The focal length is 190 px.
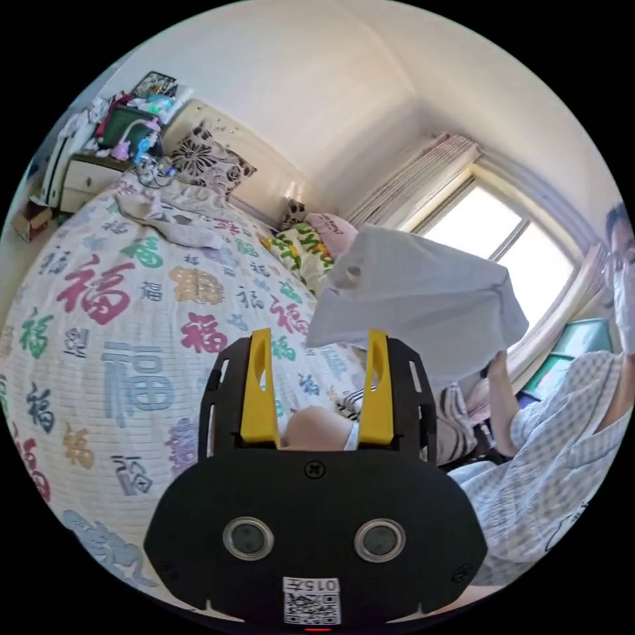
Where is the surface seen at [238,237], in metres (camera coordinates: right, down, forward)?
(-0.452, -0.474, 0.908)

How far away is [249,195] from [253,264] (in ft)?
3.399

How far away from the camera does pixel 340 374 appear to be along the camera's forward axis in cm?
71.9

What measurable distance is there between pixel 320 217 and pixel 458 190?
153.8 cm

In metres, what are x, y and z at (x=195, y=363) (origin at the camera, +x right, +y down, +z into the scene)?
(-0.262, 0.084, 0.334)

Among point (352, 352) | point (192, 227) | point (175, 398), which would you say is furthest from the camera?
point (352, 352)

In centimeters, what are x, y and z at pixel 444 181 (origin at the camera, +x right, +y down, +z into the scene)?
(118.1, -134.1, 120.0)

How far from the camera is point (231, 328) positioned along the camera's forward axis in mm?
478

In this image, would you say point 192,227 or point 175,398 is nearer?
point 175,398

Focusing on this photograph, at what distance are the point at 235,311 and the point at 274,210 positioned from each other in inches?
59.61

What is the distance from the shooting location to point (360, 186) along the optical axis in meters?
1.733

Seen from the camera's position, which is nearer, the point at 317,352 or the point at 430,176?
the point at 317,352

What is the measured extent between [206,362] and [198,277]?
1.008 ft

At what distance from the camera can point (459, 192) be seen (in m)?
1.297

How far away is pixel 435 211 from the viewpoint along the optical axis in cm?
147.0

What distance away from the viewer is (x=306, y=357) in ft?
2.057

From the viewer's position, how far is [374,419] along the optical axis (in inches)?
2.58

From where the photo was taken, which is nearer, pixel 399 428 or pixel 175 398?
pixel 399 428

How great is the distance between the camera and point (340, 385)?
65.8 cm

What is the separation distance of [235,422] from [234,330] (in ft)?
1.519

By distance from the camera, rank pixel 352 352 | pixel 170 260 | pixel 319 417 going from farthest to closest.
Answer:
pixel 352 352
pixel 170 260
pixel 319 417

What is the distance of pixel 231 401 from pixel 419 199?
196.4 centimetres

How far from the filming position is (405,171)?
54.35 inches
